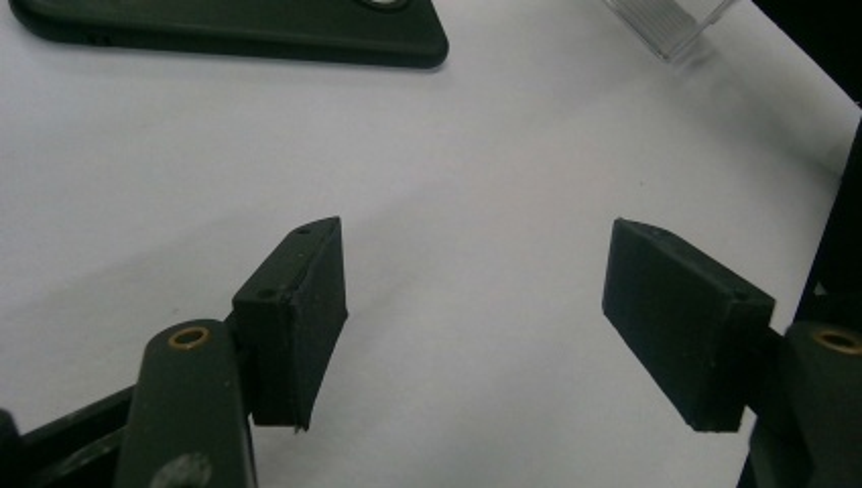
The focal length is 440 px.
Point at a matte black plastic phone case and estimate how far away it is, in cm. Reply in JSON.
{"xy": [342, 31], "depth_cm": 19.0}
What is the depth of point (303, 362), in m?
0.08
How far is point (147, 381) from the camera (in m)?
0.06
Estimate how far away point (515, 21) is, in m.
0.26
